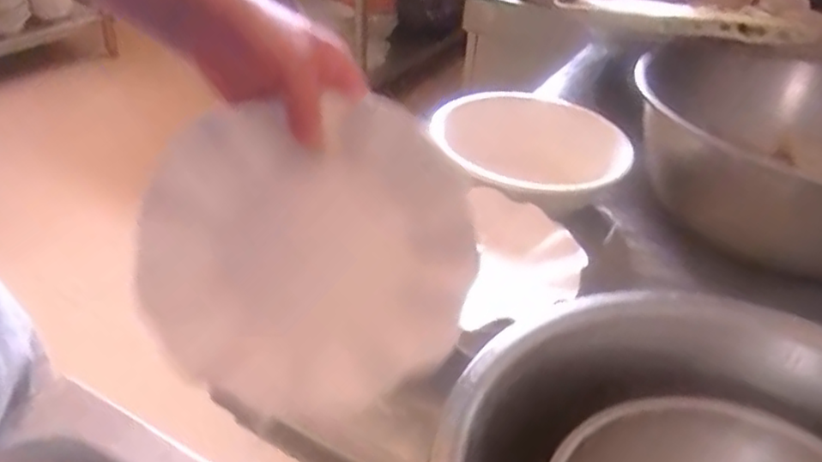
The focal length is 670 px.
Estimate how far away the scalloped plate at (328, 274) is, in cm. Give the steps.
Opposite edges: (136, 254), (477, 254)
Real span: about 22.0 cm
Span in pixels = 477 - 136 = 341 px
Depth = focal length * real span / span in pixels = 670 * 22.0 / 341 = 43.2 cm
